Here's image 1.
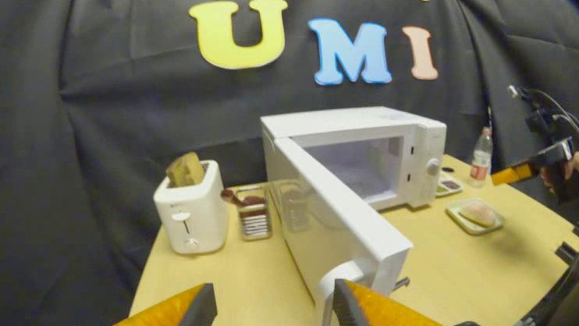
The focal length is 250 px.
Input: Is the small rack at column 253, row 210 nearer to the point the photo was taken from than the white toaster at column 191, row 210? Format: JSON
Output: {"estimate": false}
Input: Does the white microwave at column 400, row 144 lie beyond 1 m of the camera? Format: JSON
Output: {"estimate": false}
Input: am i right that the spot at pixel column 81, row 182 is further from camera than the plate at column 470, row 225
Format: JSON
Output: {"estimate": true}
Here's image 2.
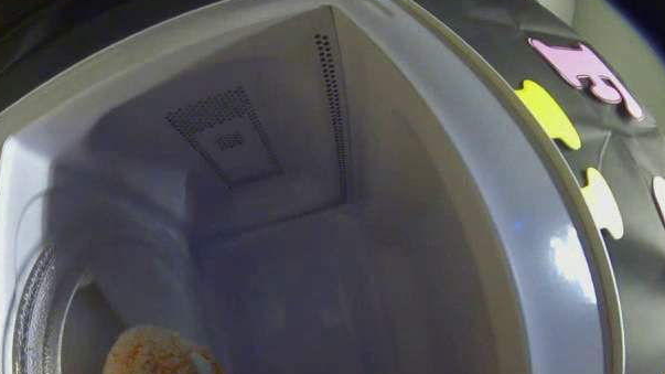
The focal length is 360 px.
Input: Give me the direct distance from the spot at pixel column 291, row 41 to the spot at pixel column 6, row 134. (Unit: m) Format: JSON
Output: {"estimate_m": 0.149}
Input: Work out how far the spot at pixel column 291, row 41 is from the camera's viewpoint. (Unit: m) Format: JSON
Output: {"estimate_m": 0.153}
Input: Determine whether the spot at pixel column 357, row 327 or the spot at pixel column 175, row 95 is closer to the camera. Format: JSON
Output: {"estimate": "spot at pixel column 175, row 95"}
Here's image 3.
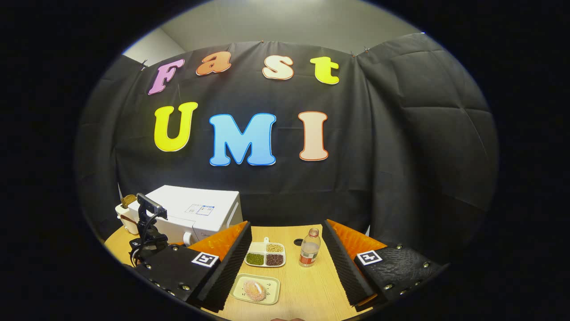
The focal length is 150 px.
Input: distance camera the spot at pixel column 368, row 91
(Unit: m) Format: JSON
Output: {"estimate_m": 0.663}
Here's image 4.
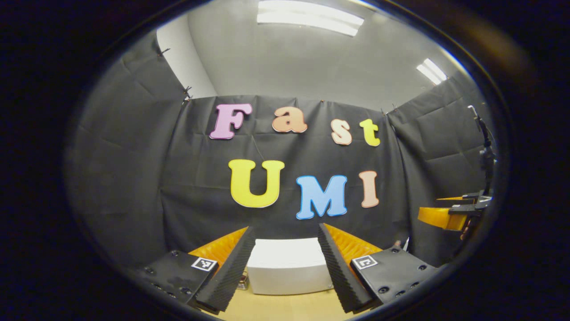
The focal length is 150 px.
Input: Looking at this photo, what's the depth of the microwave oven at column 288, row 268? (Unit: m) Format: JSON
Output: {"estimate_m": 0.367}
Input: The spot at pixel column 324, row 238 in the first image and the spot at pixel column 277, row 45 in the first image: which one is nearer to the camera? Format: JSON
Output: {"estimate": "spot at pixel column 324, row 238 in the first image"}
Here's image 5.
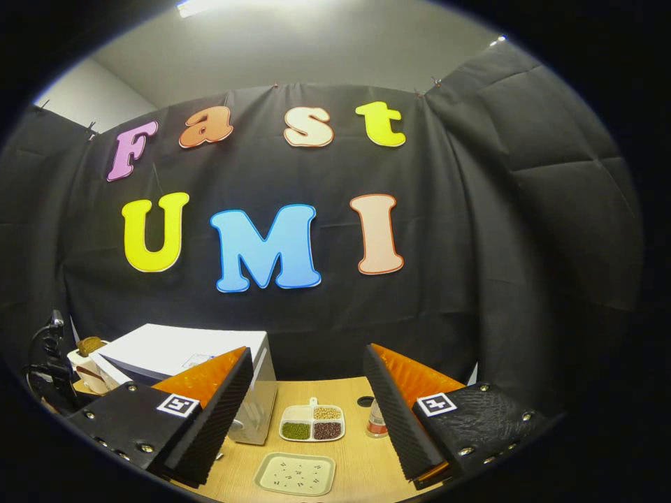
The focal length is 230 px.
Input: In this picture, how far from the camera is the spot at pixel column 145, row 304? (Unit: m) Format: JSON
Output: {"estimate_m": 0.571}
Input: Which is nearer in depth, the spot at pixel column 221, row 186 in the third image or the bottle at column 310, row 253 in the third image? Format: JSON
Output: {"estimate": "bottle at column 310, row 253 in the third image"}
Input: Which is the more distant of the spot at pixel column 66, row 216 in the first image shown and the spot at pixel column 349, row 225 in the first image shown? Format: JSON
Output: {"estimate": "spot at pixel column 66, row 216 in the first image shown"}
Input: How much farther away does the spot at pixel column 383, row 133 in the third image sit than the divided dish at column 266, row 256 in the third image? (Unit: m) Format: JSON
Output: {"estimate_m": 0.128}
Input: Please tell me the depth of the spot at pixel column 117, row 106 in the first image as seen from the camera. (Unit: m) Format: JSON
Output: {"estimate_m": 0.662}
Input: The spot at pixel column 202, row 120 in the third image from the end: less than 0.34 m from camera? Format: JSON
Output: {"estimate": false}
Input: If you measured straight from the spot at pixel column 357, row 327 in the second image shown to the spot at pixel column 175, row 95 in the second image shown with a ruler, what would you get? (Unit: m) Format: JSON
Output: {"estimate_m": 0.286}
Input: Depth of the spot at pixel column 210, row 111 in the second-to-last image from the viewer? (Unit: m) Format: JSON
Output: {"estimate_m": 0.982}
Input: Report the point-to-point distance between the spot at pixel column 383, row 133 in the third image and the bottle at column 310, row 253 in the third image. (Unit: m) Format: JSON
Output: {"estimate_m": 0.666}
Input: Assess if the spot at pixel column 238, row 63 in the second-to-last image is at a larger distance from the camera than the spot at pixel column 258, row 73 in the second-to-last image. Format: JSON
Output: {"estimate": false}
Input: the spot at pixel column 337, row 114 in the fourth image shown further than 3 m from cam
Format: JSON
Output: {"estimate": false}
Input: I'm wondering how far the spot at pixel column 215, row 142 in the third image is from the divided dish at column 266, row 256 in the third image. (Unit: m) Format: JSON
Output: {"estimate_m": 0.636}
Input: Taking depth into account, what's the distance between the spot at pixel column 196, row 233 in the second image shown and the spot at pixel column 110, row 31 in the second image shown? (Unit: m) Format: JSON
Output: {"estimate_m": 0.232}
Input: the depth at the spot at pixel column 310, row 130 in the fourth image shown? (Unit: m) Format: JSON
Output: {"estimate_m": 1.046}
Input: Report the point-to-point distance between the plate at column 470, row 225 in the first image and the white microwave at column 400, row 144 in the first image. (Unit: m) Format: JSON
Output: {"estimate_m": 0.328}
